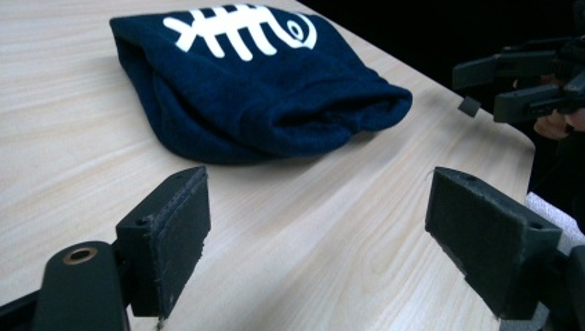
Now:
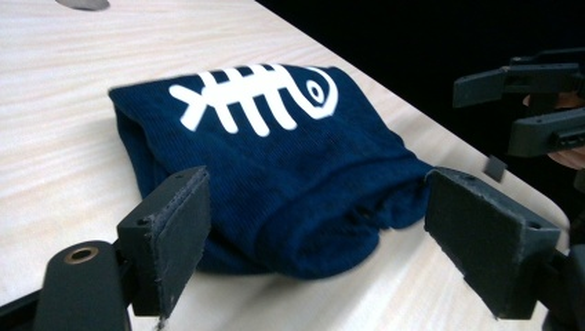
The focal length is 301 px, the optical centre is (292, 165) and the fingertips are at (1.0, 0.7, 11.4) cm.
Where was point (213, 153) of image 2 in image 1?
[203, 65]
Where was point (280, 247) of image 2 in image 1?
[259, 118]
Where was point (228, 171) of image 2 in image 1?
[216, 79]
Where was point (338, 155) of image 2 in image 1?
[313, 71]
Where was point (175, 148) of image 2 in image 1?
[170, 58]
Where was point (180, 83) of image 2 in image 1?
[172, 16]
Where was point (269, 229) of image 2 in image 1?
[251, 111]
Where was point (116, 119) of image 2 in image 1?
[117, 49]
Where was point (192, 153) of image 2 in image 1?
[185, 64]
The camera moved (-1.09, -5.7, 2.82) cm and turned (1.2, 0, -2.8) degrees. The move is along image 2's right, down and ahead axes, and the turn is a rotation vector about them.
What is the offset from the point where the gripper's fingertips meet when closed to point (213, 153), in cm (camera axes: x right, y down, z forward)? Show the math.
In image 1: (203, 65)
Lens distortion: small
Without the rotation = (203, 65) rotated by (-1.2, 0, 2.8) degrees = (208, 68)
Parallax in y = 68 − 153 = -85 px
Pixels from centre = 68 − 165 = -97 px
Depth = (focal length × move down − pixels from centre × move ahead) / parallax = (301 × (-5.7) − (-97) × 2.82) / (-85) = (-1715.7 − (-273.54)) / (-85) = -1442.16 / (-85) = 17.0 cm
Right of the camera = (x − centre x) × depth / focal length = (213 − 292) × 17.0 / 301 = -4.5 cm
Down from the camera = (y − centre y) × depth / focal length = (153 − 165) × 17.0 / 301 = -0.7 cm
Offset = (right, down, depth) − fingertips = (-4.5, -0.7, 17.0) − (1.0, 0.7, 11.4) = (-5.5, -1.4, 5.6) cm
Between the fingers? no
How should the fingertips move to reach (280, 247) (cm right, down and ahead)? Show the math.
In image 1: (259, 118)
Lens distortion: small
Without the rotation = (259, 118) rotated by (-1.2, 0, 2.8) degrees = (261, 123)
Parallax in y = 123 − 247 = -124 px
Pixels from centre = 123 − 165 = -42 px
Depth = (focal length × move down − pixels from centre × move ahead) / parallax = (301 × (-5.7) − (-42) × 2.82) / (-124) = (-1715.7 − (-118.44)) / (-124) = -1597.26 / (-124) = 12.9 cm
Right of the camera = (x − centre x) × depth / focal length = (280 − 292) × 12.9 / 301 = -0.5 cm
Down from the camera = (y − centre y) × depth / focal length = (247 − 165) × 12.9 / 301 = 3.5 cm
Offset = (right, down, depth) − fingertips = (-0.5, 3.5, 12.9) − (1.0, 0.7, 11.4) = (-1.5, 2.8, 1.5) cm
Between the fingers? no
